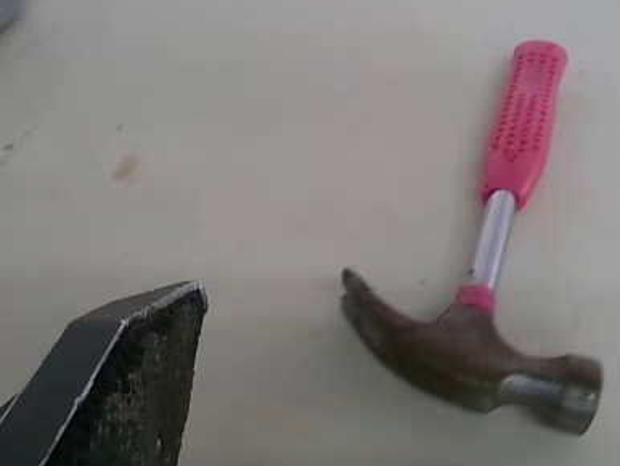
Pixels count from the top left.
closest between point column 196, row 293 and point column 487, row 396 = point column 196, row 293
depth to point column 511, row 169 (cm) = 21.5
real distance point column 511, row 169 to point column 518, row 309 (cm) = 5.9
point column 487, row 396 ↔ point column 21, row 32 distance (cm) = 25.9
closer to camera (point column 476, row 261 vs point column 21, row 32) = point column 476, row 261
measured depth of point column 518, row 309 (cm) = 17.6
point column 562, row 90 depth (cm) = 25.8
